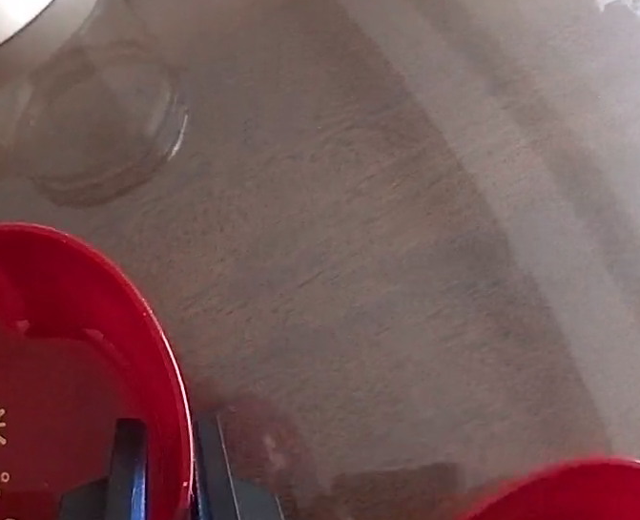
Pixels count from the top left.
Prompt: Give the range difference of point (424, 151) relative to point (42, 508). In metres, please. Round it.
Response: 0.08

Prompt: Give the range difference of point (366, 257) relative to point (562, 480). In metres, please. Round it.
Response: 0.07

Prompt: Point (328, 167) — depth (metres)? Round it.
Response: 0.22

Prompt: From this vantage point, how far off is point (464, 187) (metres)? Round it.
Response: 0.21

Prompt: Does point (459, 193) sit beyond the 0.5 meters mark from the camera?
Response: No.

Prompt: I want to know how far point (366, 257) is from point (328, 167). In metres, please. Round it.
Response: 0.04

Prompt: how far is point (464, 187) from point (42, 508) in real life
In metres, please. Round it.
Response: 0.17

